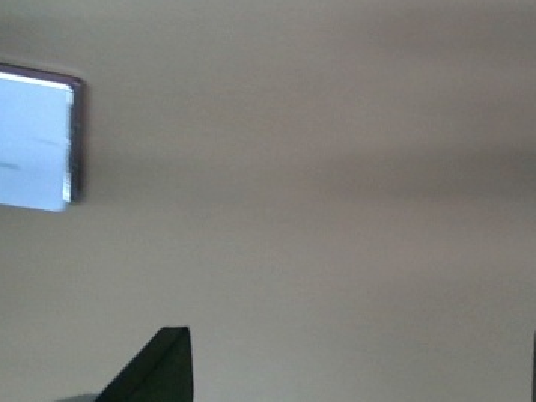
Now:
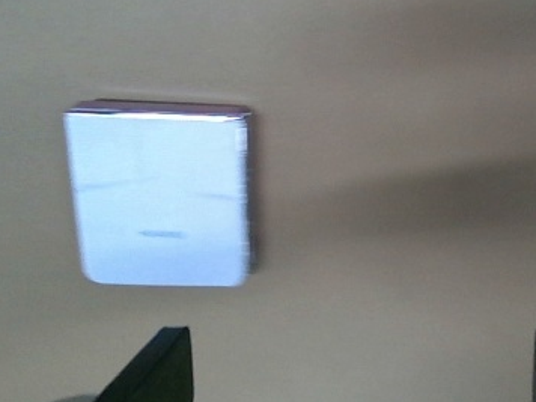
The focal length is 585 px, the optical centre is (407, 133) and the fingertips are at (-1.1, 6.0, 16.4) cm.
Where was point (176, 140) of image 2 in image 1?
[18, 96]
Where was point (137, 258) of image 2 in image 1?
out of view
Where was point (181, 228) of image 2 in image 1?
[17, 161]
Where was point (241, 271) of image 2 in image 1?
[64, 201]
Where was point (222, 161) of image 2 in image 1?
[53, 116]
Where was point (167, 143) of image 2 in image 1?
[11, 97]
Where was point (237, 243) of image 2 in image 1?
[62, 179]
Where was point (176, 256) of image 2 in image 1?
[12, 183]
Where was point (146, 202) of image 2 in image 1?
out of view
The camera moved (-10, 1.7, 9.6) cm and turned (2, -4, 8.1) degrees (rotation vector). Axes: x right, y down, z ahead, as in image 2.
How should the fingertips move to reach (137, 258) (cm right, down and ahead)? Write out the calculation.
Same point in image 1: out of view, so can't triangulate
Depth by eye ≈ 26.4 cm
Right of the camera = (x - centre x) · depth / focal length = (137 - 407) · 26.4 / 585 = -12.2 cm
Down from the camera = (y - centre y) · depth / focal length = (258 - 133) · 26.4 / 585 = 5.6 cm
Offset = (right, down, depth) - fingertips = (-12.2, 5.6, 26.4) - (-1.1, 6.0, 16.4) = (-11.1, -0.4, 10.0) cm
Between the fingers? no
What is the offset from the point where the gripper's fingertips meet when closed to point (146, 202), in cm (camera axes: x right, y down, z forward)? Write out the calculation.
Same point in image 1: out of view, so can't triangulate
Depth by eye ≈ 25.6 cm
Right of the camera = (x - centre x) · depth / focal length = (146 - 407) · 25.6 / 585 = -11.4 cm
Down from the camera = (y - centre y) · depth / focal length = (202 - 133) · 25.6 / 585 = 3.0 cm
Offset = (right, down, depth) - fingertips = (-11.4, 3.0, 25.6) - (-1.1, 6.0, 16.4) = (-10.3, -3.0, 9.2) cm
Between the fingers? no
